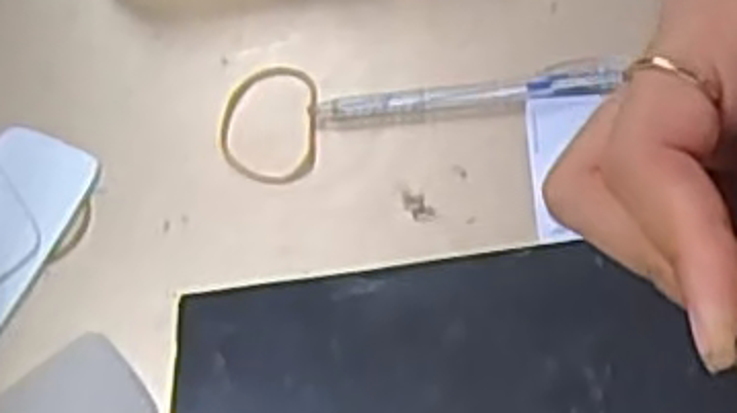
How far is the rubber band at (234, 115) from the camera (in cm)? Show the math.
Opposite edges: (272, 64), (272, 187)
Real span ≈ 5.0 cm
Span in the image = 187 − 64 = 123 px
Focal length ≈ 1240 px
Depth = focal length × real span / span in the image = 1240 × 5.0 / 123 = 50.4 cm
